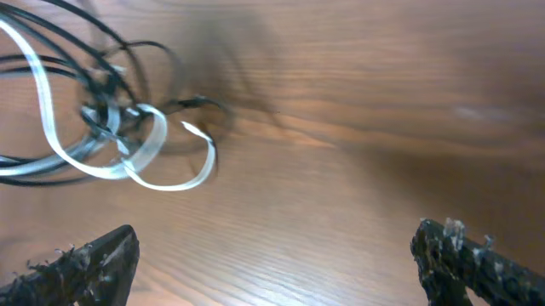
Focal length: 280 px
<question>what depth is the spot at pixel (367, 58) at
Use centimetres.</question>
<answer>29.1 cm</answer>
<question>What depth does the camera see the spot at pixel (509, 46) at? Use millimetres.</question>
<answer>244 mm</answer>
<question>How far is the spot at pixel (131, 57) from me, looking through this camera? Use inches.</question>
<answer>17.5 in</answer>
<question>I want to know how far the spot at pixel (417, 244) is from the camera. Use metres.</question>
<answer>0.094 m</answer>
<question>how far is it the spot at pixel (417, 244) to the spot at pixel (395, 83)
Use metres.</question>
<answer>0.215 m</answer>
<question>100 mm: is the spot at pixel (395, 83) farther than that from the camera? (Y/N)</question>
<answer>Y</answer>
